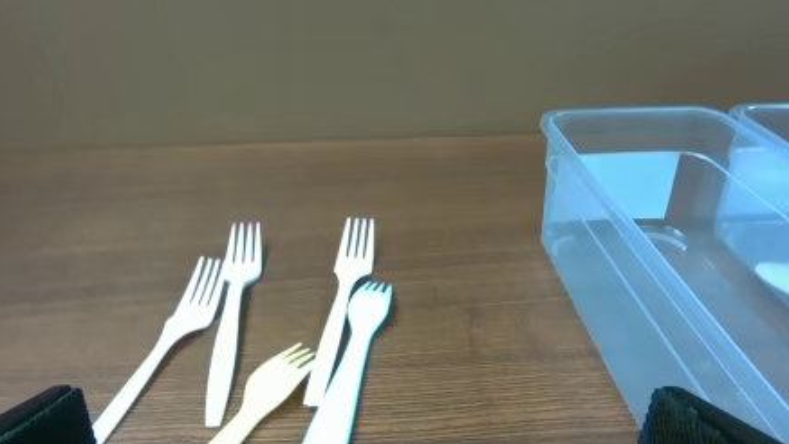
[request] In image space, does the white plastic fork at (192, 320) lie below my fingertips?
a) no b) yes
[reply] a
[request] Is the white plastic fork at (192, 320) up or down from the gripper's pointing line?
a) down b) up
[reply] a
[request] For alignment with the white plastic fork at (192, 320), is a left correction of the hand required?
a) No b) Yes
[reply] b
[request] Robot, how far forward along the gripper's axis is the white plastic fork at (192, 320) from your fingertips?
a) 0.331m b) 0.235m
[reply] b
